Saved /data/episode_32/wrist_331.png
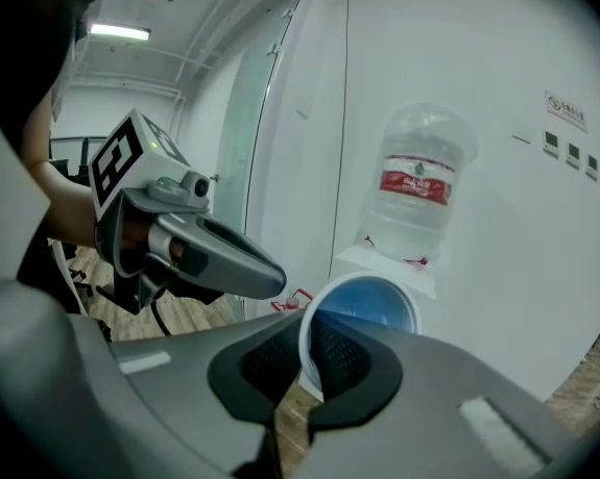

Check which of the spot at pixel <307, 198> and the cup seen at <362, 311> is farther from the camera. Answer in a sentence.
Comparing the cup seen at <362, 311> and the spot at pixel <307, 198>, the more distant object is the spot at pixel <307, 198>.
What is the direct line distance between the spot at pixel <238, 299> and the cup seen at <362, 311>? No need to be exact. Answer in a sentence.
As the crow flies, the spot at pixel <238, 299> to the cup seen at <362, 311> is 38 inches.
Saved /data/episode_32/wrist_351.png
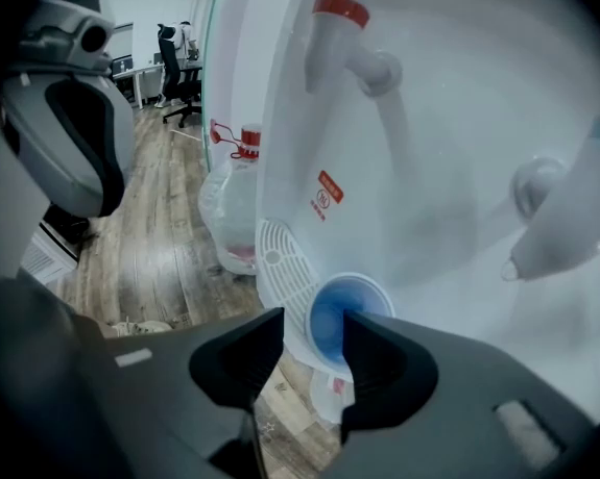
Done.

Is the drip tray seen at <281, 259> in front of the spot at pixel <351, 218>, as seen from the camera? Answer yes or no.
No.
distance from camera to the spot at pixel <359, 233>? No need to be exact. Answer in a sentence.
Measured from the camera, the spot at pixel <359, 233> is 5 inches away.
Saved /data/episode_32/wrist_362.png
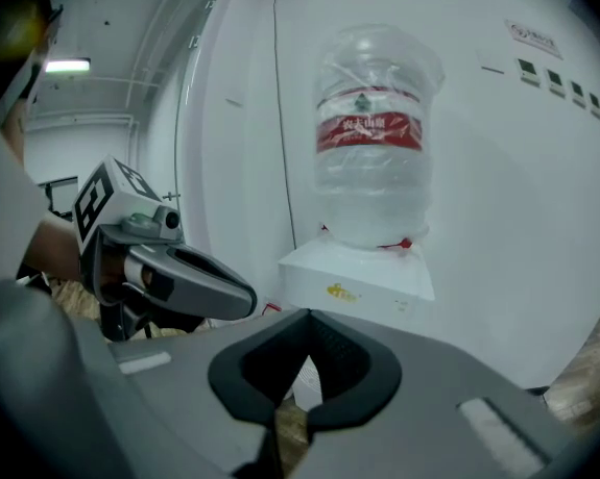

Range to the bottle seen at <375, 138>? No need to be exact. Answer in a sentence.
The bottle seen at <375, 138> sits 8 inches from the camera.
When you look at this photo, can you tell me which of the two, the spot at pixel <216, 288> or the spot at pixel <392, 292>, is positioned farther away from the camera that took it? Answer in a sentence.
In terms of distance to the camera, between the spot at pixel <216, 288> and the spot at pixel <392, 292> the larger belongs to the spot at pixel <392, 292>.
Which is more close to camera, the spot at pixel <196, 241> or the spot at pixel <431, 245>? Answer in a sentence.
Of the spot at pixel <196, 241> and the spot at pixel <431, 245>, the shallower in depth is the spot at pixel <431, 245>.
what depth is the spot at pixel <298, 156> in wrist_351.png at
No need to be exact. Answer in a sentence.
The scene depth at the spot at pixel <298, 156> in wrist_351.png is 6 inches.
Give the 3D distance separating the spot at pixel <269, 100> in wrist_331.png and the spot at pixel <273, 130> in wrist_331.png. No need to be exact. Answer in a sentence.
The actual distance between the spot at pixel <269, 100> in wrist_331.png and the spot at pixel <273, 130> in wrist_331.png is close to 6 inches.
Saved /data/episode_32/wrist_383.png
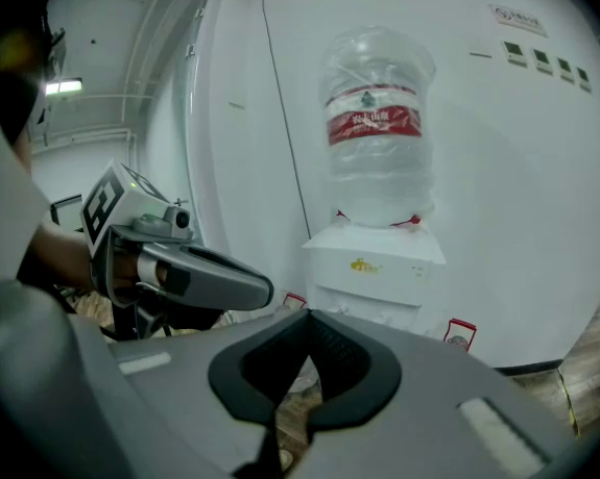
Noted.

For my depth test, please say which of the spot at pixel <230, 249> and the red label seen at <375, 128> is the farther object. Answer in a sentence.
Between the red label seen at <375, 128> and the spot at pixel <230, 249>, the one that lies farther from the camera is the spot at pixel <230, 249>.
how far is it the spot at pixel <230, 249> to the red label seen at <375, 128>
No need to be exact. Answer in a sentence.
The straight-line distance between the spot at pixel <230, 249> and the red label seen at <375, 128> is 27 inches.
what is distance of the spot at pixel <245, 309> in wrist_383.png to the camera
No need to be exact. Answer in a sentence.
Relative to the camera, the spot at pixel <245, 309> in wrist_383.png sits at a depth of 4 inches.
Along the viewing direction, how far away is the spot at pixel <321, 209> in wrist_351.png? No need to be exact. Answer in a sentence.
The estimated depth of the spot at pixel <321, 209> in wrist_351.png from the camera is 6 inches.
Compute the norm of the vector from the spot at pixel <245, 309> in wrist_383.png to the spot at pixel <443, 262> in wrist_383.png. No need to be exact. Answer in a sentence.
The distance from the spot at pixel <245, 309> in wrist_383.png to the spot at pixel <443, 262> in wrist_383.png is 12 inches.
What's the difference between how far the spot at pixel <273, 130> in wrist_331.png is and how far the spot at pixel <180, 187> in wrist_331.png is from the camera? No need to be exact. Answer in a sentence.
The spot at pixel <273, 130> in wrist_331.png is more remote from the camera than the spot at pixel <180, 187> in wrist_331.png by 20 inches.
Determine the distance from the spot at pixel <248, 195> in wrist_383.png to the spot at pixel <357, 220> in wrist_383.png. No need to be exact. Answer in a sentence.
The spot at pixel <357, 220> in wrist_383.png lies at a distance from the spot at pixel <248, 195> in wrist_383.png of about 22 inches.
